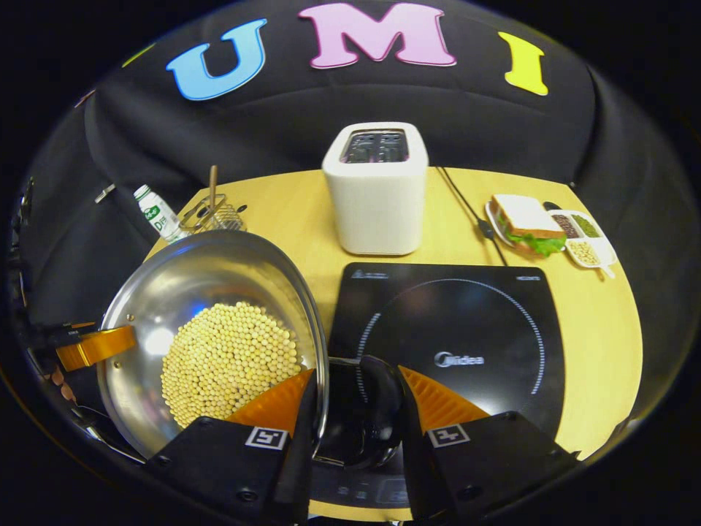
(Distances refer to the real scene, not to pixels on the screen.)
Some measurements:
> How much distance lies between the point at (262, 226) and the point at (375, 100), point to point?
46.6 centimetres.
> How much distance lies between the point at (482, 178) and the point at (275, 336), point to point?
56.4 centimetres.
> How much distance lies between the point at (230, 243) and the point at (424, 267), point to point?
22.1 centimetres.
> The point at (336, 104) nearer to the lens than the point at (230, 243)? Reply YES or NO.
NO.
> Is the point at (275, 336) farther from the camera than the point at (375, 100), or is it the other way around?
The point at (375, 100).
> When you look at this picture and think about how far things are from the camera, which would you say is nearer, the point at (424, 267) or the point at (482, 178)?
The point at (424, 267).
